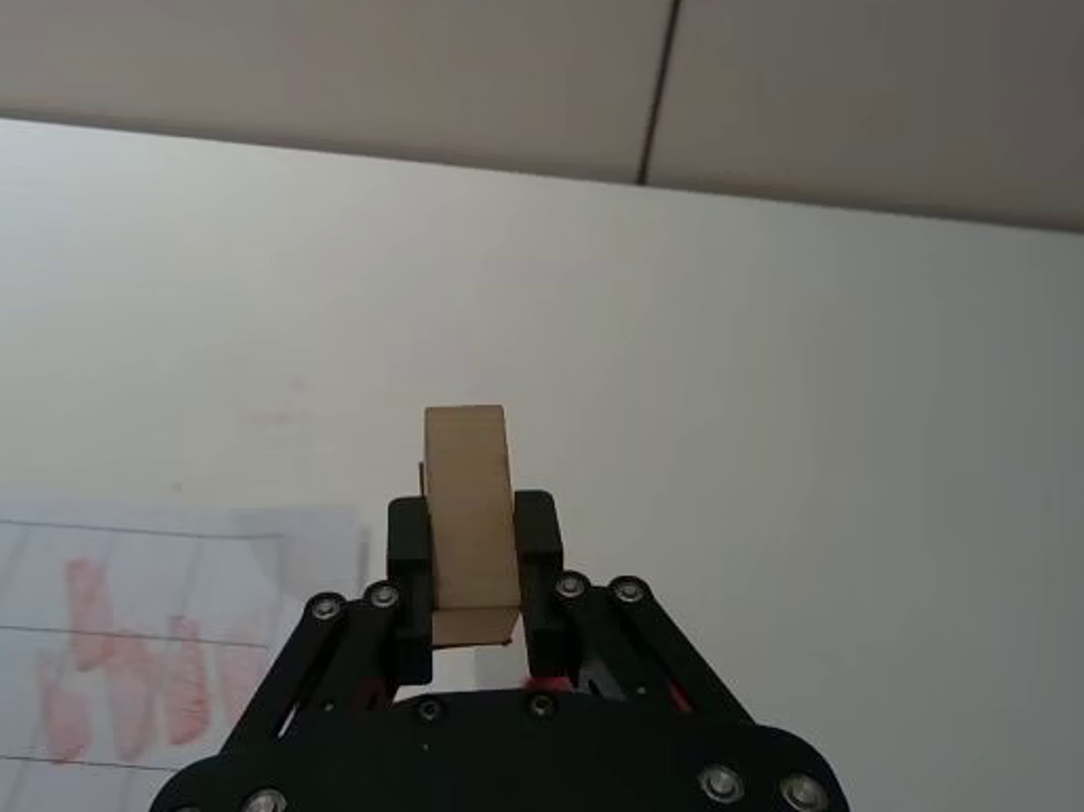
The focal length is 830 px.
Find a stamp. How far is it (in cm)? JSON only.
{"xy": [467, 515], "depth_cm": 16.3}
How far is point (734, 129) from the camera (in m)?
0.451
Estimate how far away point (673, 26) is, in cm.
42.3
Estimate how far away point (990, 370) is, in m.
0.383
